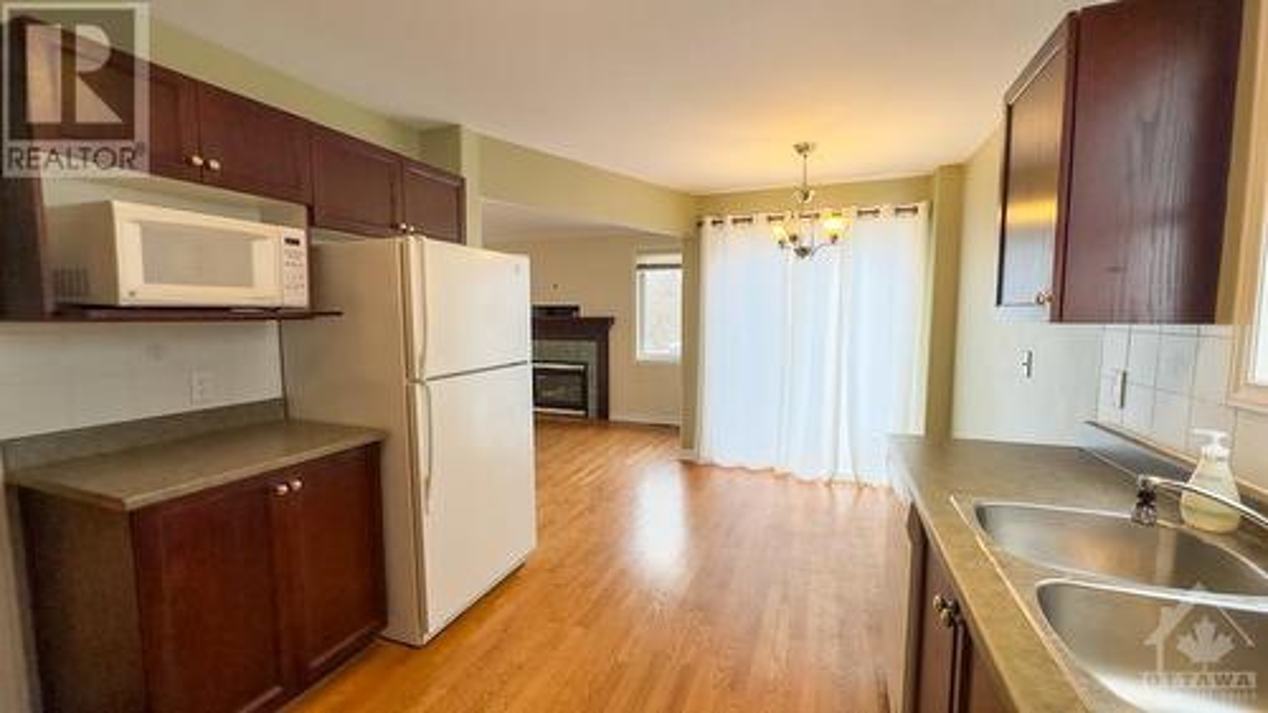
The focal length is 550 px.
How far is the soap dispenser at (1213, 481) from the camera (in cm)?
116.4
